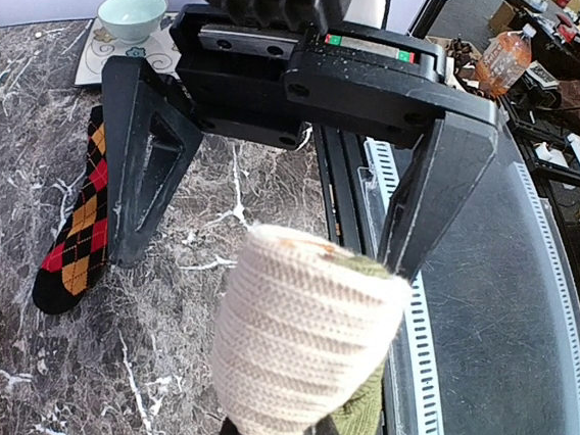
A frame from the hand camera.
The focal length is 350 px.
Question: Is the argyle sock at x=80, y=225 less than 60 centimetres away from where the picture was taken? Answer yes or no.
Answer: yes

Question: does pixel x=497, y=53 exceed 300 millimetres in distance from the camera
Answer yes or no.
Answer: yes

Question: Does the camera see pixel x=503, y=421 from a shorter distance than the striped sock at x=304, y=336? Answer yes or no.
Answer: no

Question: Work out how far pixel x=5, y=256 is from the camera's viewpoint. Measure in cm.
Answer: Looks like 31.4 centimetres.

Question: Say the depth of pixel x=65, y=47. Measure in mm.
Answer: It's roughly 484 millimetres from the lens.

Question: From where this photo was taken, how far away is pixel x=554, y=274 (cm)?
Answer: The depth is 52.5 centimetres.

